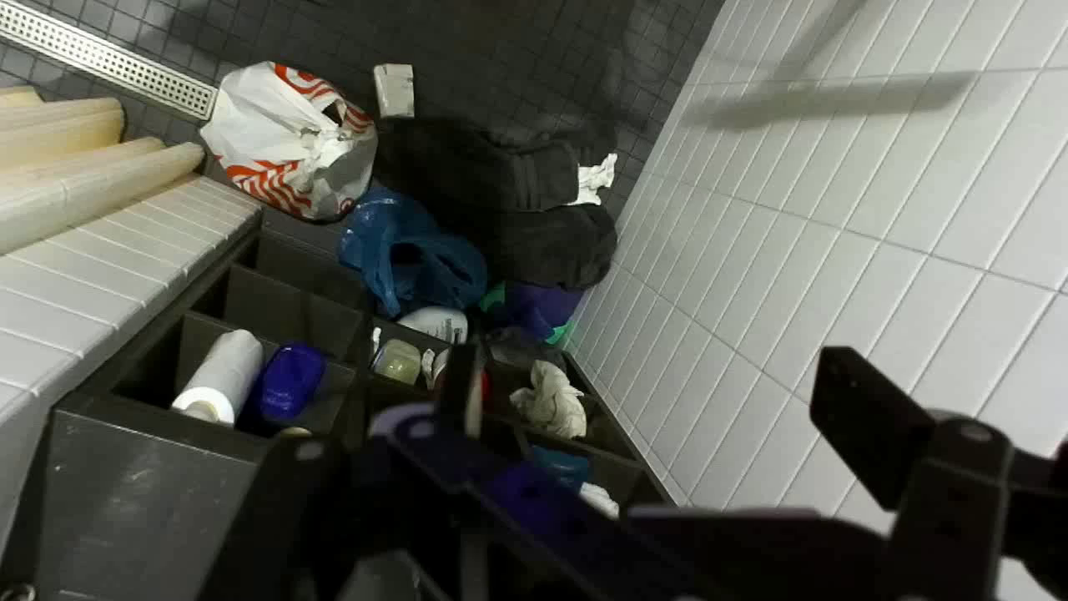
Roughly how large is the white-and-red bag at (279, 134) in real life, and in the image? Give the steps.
Real span ≈ 35.1 cm
Edge pixels: (214, 106), (370, 174)
Span in the image = √((370 - 214)² + (174 - 106)²) = 170 px
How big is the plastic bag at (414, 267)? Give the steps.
Real span ≈ 32.8 cm
Edge pixels: (349, 217), (465, 307)
Span in the image = √((465 - 349)² + (307 - 217)²) = 147 px
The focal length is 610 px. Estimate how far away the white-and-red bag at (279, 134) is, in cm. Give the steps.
Distance from the camera = focal length · real span / span in the image = 610 · 35.1 / 170 = 125.9 cm
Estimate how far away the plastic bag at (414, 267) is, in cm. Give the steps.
Distance from the camera = focal length · real span / span in the image = 610 · 32.8 / 147 = 136.1 cm
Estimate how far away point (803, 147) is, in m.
1.041
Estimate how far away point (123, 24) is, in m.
1.282
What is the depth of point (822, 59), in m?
1.085
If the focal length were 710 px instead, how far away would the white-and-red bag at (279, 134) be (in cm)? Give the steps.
Distance from the camera = focal length · real span / span in the image = 710 · 35.1 / 170 = 146.6 cm
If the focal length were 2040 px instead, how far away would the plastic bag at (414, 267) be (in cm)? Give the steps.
Distance from the camera = focal length · real span / span in the image = 2040 · 32.8 / 147 = 455.2 cm
